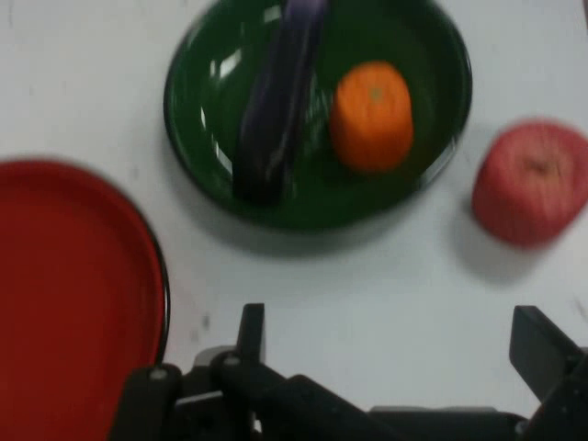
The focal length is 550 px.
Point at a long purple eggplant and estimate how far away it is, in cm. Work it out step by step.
Location: (277, 106)
Edges: (251, 93), (306, 105)
Apparent size = sqrt((306 - 251)^2 + (105 - 93)^2) = 56 px
Real size ≈ 4.0 cm
Distance from the camera = focal length * real size / apparent size = 550 * 4.0 / 56 = 39.3 cm
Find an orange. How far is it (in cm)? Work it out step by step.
Location: (370, 123)
Edges: (365, 64), (375, 171)
Apparent size = sqrt((375 - 365)^2 + (171 - 64)^2) = 107 px
Real size ≈ 7.4 cm
Distance from the camera = focal length * real size / apparent size = 550 * 7.4 / 107 = 38.0 cm
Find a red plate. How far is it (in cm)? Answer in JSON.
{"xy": [84, 298], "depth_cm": 38.9}
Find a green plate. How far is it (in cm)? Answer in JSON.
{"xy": [411, 34], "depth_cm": 42.7}
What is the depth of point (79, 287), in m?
0.392
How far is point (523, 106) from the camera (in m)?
0.408
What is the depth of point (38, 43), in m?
0.479
